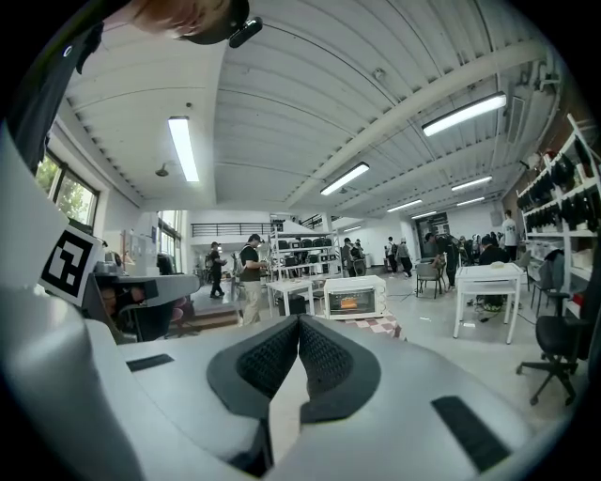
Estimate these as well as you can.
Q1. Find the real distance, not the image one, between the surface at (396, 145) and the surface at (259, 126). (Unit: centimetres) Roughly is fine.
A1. ~227 centimetres.

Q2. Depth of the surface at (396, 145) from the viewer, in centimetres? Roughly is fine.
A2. ~190 centimetres.

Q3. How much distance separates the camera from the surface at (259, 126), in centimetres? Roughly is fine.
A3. ~149 centimetres.

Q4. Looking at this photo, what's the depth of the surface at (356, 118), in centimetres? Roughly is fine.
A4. ~145 centimetres.

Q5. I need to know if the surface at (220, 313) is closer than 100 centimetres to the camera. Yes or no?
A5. No.

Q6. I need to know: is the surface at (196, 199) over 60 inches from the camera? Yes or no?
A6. Yes.

